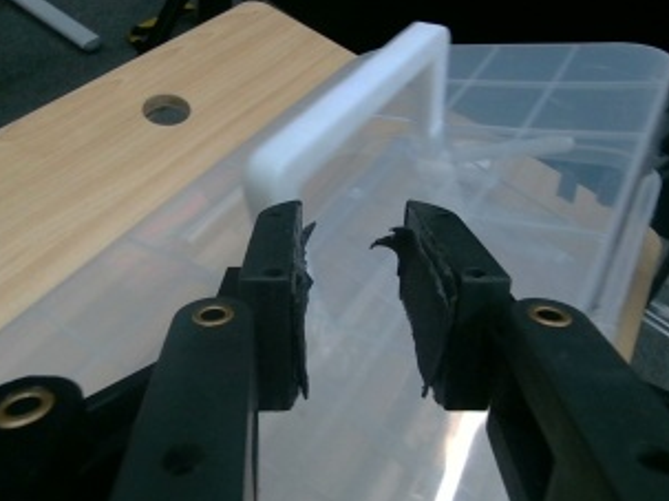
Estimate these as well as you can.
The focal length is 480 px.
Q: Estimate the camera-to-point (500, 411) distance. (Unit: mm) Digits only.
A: 78
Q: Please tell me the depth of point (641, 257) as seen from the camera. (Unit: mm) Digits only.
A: 522
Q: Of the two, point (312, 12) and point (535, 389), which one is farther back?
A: point (312, 12)
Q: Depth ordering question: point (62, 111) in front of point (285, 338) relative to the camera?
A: no
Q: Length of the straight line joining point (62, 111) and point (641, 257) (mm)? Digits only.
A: 622
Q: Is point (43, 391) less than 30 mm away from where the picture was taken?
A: no
